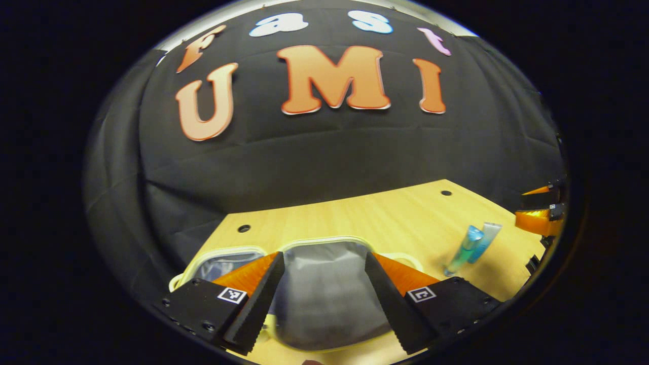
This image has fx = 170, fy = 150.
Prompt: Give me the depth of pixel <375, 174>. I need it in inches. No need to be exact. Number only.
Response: 25

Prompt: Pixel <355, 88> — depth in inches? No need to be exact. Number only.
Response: 18

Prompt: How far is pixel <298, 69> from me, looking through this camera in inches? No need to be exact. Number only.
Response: 16

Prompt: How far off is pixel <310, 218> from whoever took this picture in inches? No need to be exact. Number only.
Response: 23

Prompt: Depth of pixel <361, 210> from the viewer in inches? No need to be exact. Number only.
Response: 23

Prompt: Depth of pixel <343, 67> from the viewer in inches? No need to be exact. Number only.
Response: 16

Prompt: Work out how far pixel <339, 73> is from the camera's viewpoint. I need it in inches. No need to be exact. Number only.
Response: 17

